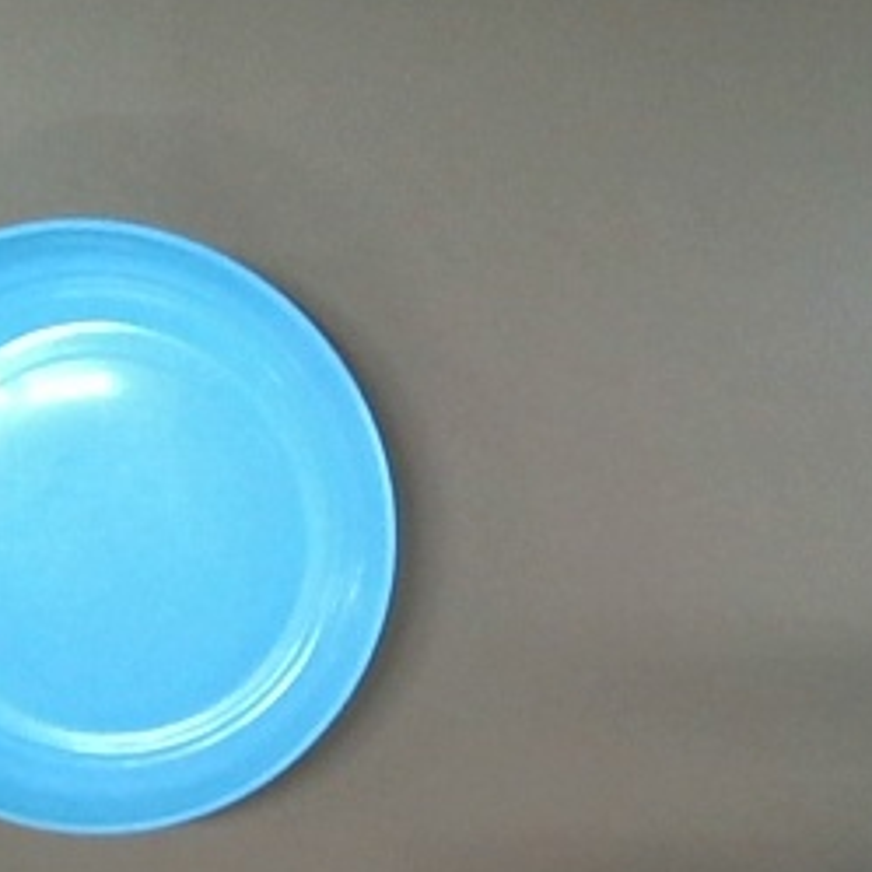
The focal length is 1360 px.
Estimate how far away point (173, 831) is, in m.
0.480
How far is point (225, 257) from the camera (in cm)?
42.3
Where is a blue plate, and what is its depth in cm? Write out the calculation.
Location: (89, 509)
Edge pixels: (87, 222), (87, 831)
Span in pixels = 831 - 222 = 609 px
Real span ≈ 20.0 cm
Depth = focal length × real span / span in pixels = 1360 × 20.0 / 609 = 44.7 cm
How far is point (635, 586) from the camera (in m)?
0.466
